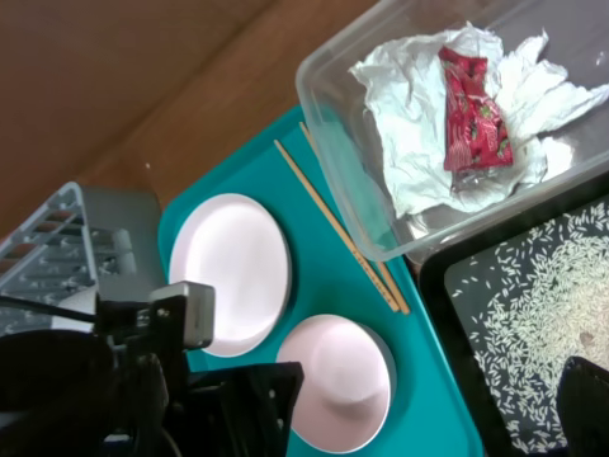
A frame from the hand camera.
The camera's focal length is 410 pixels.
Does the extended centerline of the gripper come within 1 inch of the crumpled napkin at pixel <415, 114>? No
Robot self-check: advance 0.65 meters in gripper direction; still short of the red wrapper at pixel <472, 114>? No
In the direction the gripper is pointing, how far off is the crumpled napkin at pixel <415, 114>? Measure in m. 0.319 meters
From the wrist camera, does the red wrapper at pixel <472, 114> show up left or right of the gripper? Right
